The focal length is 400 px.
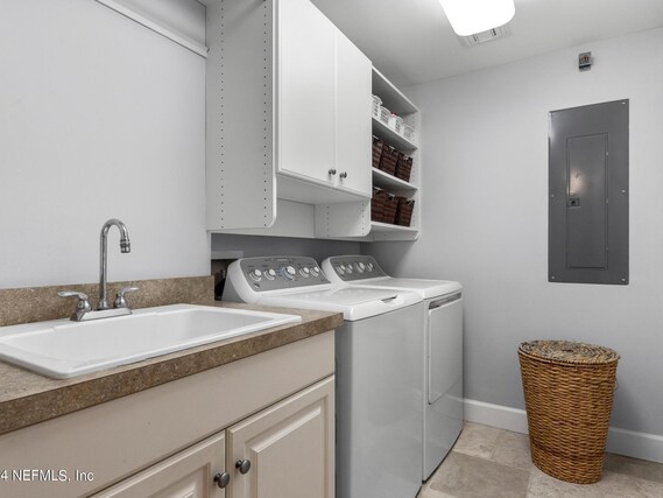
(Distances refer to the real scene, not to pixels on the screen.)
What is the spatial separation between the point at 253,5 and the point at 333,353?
4.41 ft

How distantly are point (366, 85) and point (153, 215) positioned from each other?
4.12 ft

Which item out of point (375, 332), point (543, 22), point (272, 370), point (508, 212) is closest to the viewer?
point (272, 370)

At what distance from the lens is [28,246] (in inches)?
46.2

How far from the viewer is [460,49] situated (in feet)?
7.72

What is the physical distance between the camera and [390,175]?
8.00 ft

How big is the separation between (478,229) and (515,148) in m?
0.55

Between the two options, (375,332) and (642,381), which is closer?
(375,332)

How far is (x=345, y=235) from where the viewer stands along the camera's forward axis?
2249 mm

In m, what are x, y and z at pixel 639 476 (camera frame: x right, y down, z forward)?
(1.54, 1.14, 1.97)

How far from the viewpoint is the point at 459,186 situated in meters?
2.68

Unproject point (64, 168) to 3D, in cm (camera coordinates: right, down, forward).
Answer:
(-83, -25, 125)

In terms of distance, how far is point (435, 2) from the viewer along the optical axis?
1.91 m

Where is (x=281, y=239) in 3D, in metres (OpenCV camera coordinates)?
(-0.28, -0.05, 2.21)

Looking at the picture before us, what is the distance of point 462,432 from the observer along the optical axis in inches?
97.3

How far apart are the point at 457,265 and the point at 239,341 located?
204 centimetres

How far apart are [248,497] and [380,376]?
26.8 inches

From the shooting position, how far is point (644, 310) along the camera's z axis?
2146mm

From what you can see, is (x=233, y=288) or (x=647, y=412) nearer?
(x=233, y=288)

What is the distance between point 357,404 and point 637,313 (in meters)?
1.78

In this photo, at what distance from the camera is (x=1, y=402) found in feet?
1.87

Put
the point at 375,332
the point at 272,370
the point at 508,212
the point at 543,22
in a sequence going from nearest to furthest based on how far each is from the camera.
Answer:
the point at 272,370
the point at 375,332
the point at 543,22
the point at 508,212

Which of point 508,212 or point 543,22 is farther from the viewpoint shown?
point 508,212
